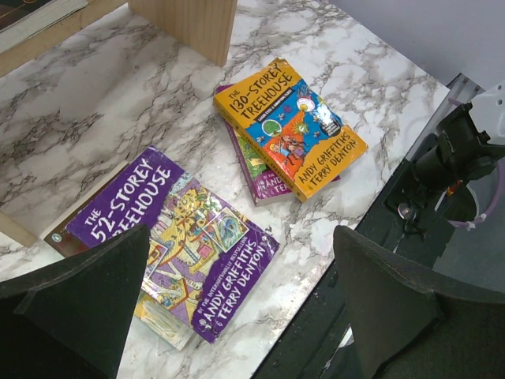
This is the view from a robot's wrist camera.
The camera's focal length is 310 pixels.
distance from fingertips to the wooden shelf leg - 17.6 in
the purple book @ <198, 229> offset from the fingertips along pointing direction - 4.4 in
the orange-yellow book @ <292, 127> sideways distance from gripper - 2.4 in to the right
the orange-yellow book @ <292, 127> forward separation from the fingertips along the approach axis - 10.8 in
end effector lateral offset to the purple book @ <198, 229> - 2.2 in to the left
